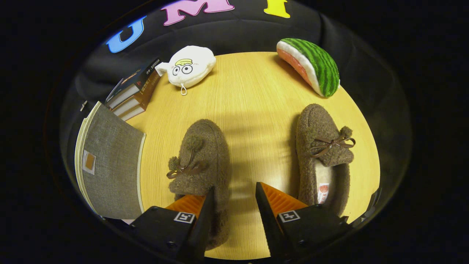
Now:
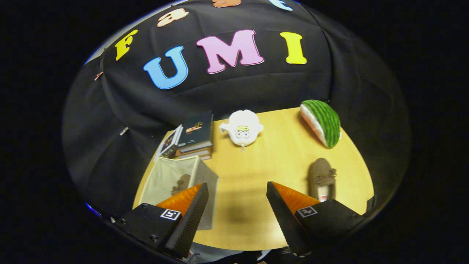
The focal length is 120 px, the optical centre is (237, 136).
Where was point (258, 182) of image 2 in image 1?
hidden
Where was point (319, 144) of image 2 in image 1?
[308, 89]
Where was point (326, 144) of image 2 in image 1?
[319, 90]
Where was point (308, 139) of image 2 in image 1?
[289, 81]
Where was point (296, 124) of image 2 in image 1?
[272, 66]
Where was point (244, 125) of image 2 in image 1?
[186, 58]
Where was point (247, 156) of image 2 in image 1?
[188, 101]
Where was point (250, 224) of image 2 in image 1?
hidden
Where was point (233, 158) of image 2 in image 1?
[168, 108]
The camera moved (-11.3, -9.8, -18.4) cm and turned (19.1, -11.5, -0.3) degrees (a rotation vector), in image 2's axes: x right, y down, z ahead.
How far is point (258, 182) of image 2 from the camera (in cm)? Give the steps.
Same point in image 1: hidden, so can't triangulate
Depth ≈ 41.1 cm
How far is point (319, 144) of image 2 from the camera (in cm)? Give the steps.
Same point in image 1: (308, 89)
Lens distortion: too large to triangulate
Depth ≈ 44.7 cm
